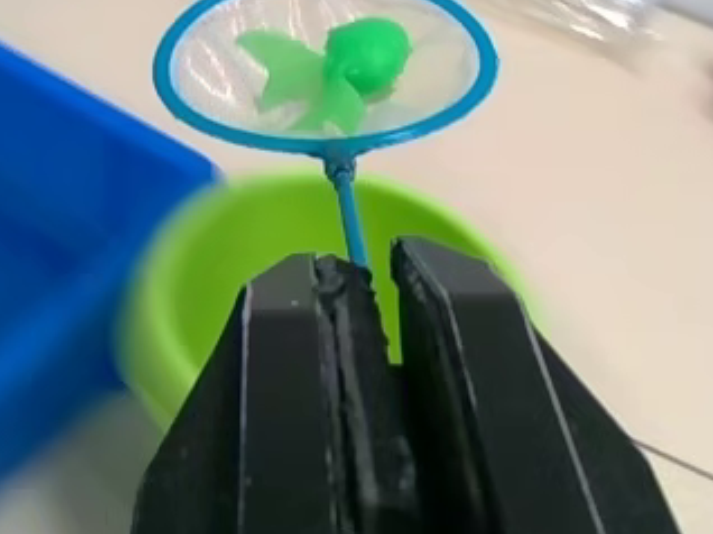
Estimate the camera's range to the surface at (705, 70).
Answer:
Approx. 0.618 m
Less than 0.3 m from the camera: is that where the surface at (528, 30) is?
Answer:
No
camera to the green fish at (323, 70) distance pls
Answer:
Approx. 0.190 m
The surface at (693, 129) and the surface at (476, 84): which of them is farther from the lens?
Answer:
The surface at (693, 129)
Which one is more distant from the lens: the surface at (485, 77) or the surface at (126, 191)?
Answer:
The surface at (126, 191)
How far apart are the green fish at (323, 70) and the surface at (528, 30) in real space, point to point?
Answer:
Approx. 0.428 m
